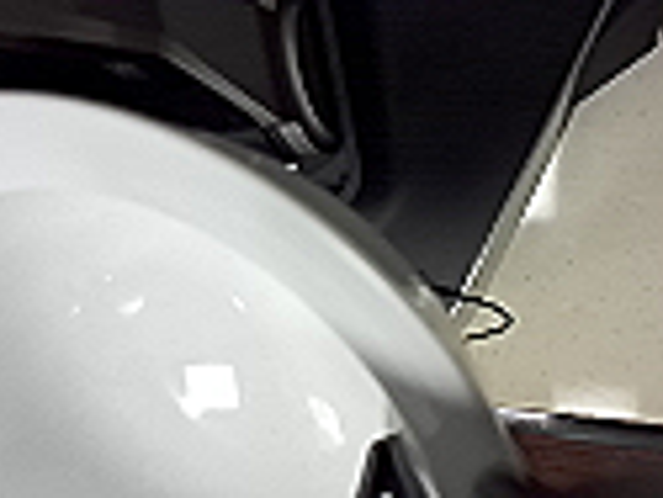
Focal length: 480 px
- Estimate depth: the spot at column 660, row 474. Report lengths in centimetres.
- 68.7 cm
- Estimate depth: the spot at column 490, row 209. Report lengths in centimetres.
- 35.5 cm
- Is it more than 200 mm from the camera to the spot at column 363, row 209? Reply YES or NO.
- YES
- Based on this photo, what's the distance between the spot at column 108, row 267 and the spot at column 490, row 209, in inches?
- 11.3 in
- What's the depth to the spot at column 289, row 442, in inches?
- 5.6 in
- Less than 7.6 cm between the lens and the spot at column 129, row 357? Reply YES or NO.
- NO
